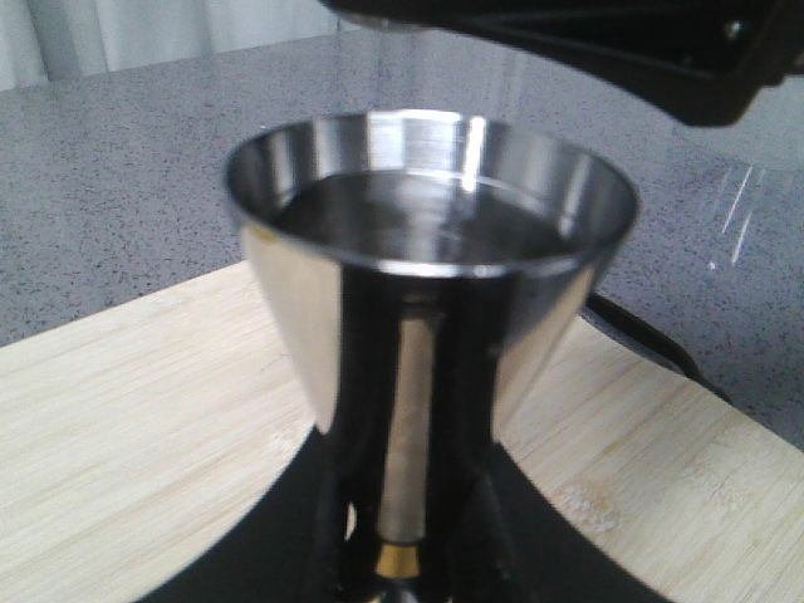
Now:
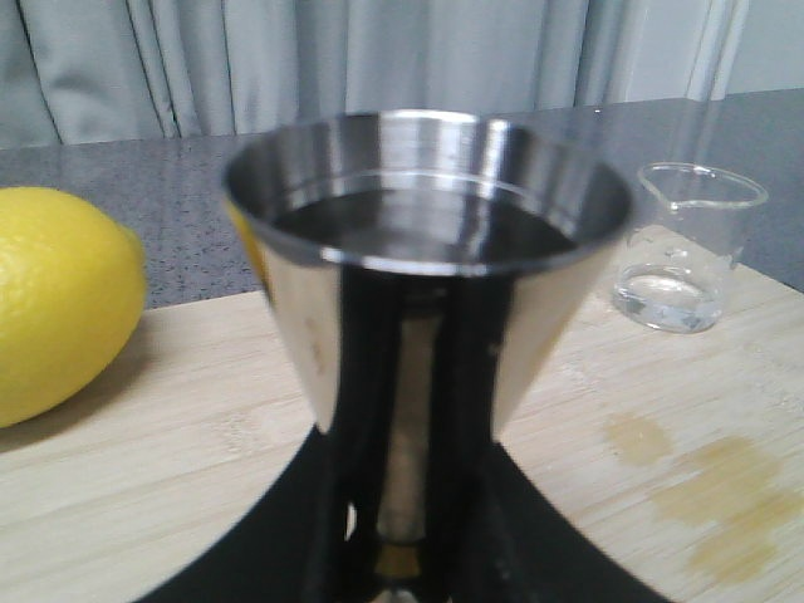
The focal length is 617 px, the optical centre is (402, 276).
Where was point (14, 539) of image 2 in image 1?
out of view
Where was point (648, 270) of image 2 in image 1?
hidden
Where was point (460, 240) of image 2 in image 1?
moved
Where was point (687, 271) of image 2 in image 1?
hidden
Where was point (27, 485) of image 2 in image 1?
out of view
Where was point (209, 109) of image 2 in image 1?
out of view
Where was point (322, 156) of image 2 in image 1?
moved
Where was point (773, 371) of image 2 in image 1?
hidden
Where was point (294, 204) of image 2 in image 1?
moved
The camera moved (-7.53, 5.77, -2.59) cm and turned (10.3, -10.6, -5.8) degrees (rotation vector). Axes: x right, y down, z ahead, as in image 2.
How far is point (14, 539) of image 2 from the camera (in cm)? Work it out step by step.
In image 1: out of view, so can't triangulate
Depth ≈ 15.8 cm
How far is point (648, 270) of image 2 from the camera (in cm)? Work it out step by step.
In image 1: hidden, so can't triangulate
Depth ≈ 26.2 cm
